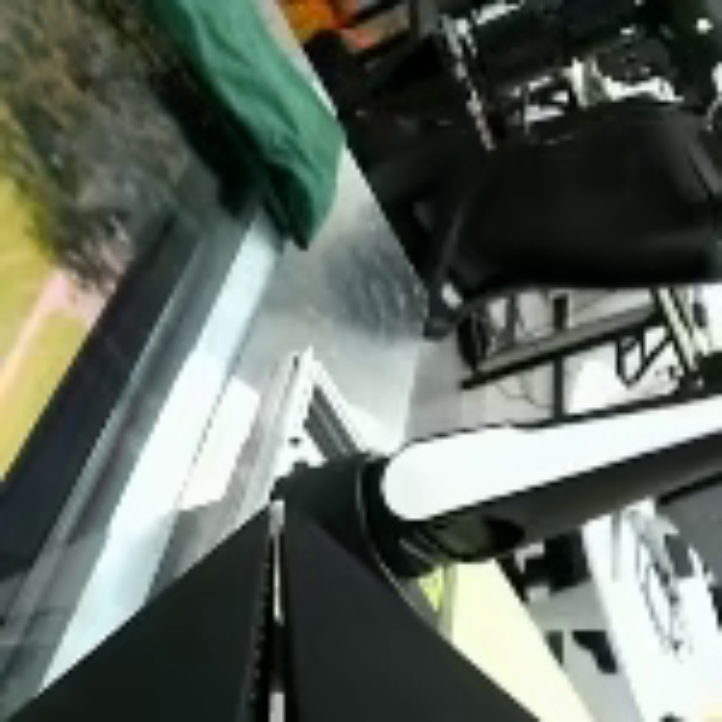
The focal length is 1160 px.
depth from camera for pixel (387, 329)
In centimeters, please. 118.0 cm
Find the distance between pixel (7, 681) and pixel (387, 329). In centimeters, please. 67.5 cm
Along the camera's viewing axis, how much farther is pixel (695, 507) than pixel (55, 329)? In centimeters, please. 107.2 cm
does pixel (329, 79) sit further than 330 cm away from the lens
Reply YES or NO. NO
Does the gap between the lens and pixel (628, 450) exceed 90 cm? Reply YES or NO. NO
If you stretched a string from pixel (536, 228) straight to pixel (695, 507), how long would it be? In centimeters, please. 60.1 cm
i need the depth for pixel (536, 228)
In centimeters, please. 210.3 cm
